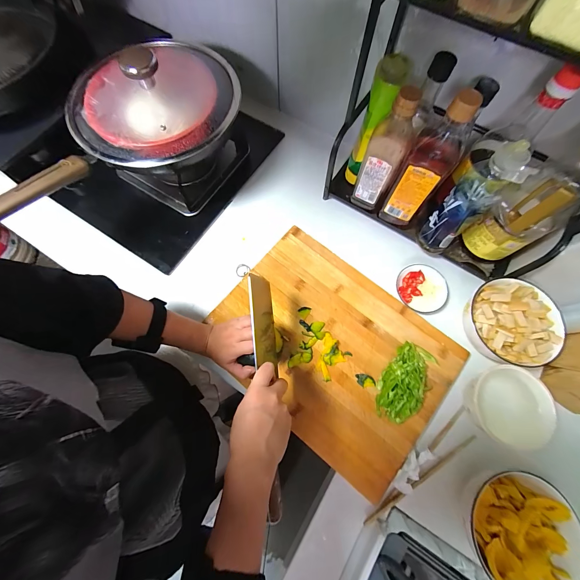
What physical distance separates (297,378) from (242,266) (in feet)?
0.811

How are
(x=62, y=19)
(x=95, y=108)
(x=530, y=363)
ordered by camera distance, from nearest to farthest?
(x=530, y=363) → (x=95, y=108) → (x=62, y=19)

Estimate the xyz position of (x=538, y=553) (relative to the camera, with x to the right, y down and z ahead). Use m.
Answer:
(0.331, 0.349, 0.363)

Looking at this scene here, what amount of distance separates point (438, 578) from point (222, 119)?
2.915 feet

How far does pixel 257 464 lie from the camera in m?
0.297

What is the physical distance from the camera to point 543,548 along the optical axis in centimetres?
36.5

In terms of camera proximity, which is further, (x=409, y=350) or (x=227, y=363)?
(x=409, y=350)

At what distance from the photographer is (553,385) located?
460 millimetres

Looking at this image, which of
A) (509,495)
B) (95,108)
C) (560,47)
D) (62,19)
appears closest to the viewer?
(560,47)

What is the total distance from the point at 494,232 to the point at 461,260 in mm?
91

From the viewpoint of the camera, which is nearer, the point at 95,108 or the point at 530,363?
the point at 530,363

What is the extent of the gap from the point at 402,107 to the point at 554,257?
1.067ft

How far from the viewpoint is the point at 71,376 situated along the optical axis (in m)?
0.308

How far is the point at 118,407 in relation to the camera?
0.349 meters

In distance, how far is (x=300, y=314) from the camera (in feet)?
1.707

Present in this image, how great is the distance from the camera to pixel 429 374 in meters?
0.485

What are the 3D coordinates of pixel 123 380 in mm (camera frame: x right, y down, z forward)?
(-239, 130, 390)

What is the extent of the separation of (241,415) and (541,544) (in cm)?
44.3

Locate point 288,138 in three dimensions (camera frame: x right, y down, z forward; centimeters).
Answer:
(-0.3, -37.8, 68.3)

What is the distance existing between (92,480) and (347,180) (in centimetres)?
62.6

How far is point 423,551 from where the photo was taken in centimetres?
48.9

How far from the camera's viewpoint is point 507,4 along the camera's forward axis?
26.7cm
